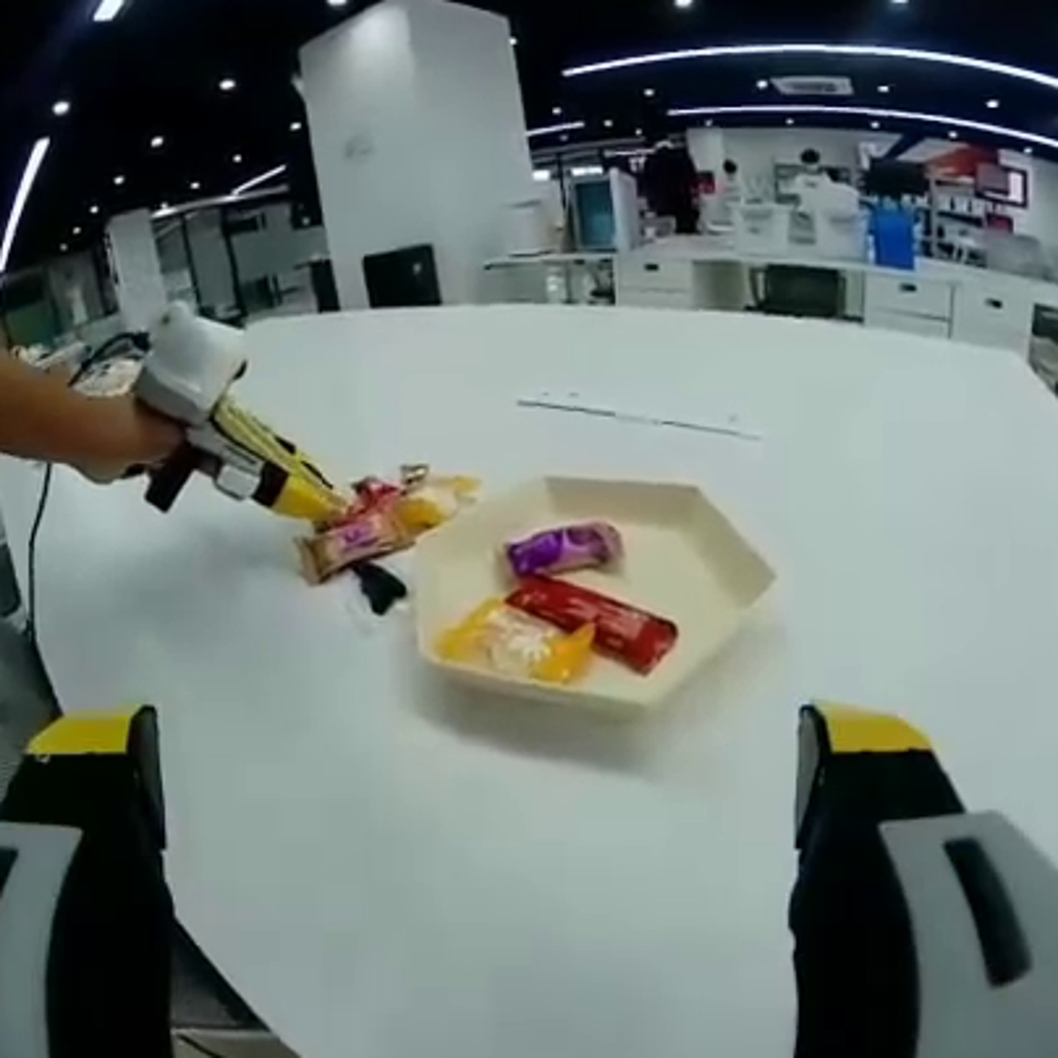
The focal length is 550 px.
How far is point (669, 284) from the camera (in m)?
2.276
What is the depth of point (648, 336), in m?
0.902
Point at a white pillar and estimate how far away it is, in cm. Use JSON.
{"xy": [412, 85], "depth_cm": 255.2}
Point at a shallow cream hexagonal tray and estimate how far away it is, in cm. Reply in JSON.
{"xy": [690, 569], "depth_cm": 33.2}
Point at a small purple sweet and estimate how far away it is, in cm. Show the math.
Position in the image: (590, 543)
Opposite edges: (506, 557), (623, 540)
Size in pixels = √((623 − 506)² + (557 − 540)²) = 118 px
Actual size ≈ 7.6 cm
Depth = focal length × actual size ÷ size in pixels = 550 × 7.6 ÷ 118 = 35.4 cm
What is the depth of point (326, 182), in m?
3.215
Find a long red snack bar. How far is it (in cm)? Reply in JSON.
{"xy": [632, 635], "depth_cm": 27.3}
